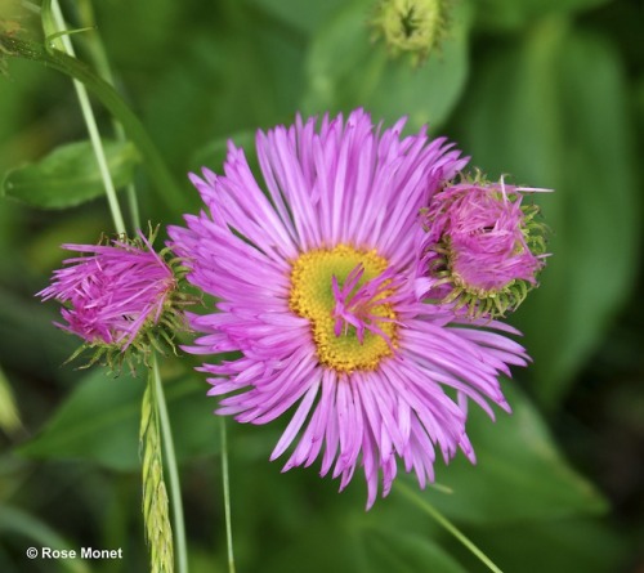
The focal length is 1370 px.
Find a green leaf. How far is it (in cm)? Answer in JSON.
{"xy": [587, 174], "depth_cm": 22.3}
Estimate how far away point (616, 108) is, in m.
0.22
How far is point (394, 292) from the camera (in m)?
0.16
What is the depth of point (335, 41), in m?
0.20
